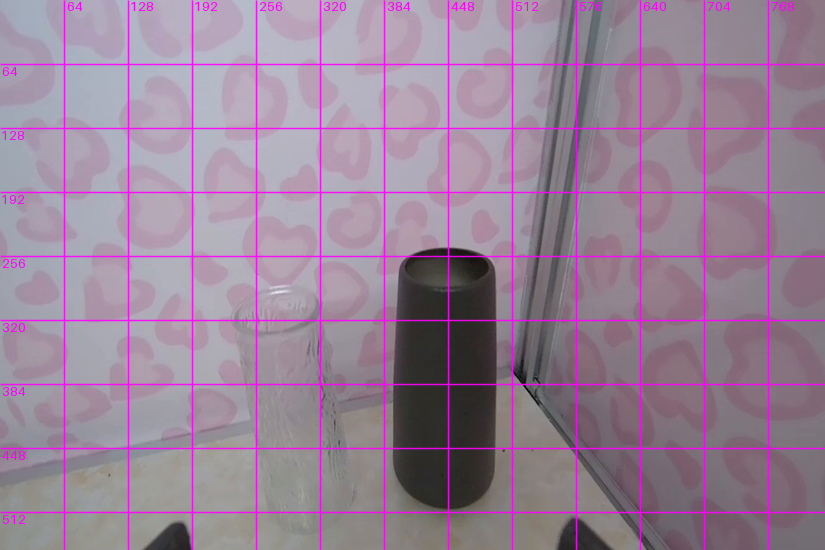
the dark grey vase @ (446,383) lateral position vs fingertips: Right 60 mm
